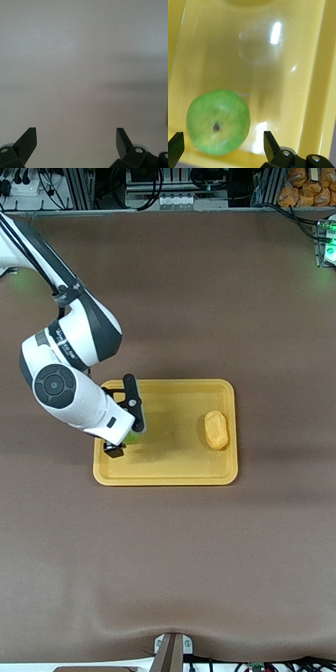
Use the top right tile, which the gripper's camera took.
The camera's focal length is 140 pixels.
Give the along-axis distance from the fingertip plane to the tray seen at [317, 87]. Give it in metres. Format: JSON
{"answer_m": 0.024}
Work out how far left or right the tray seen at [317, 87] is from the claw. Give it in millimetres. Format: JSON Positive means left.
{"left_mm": -127}
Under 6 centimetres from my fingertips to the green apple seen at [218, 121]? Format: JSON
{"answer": true}
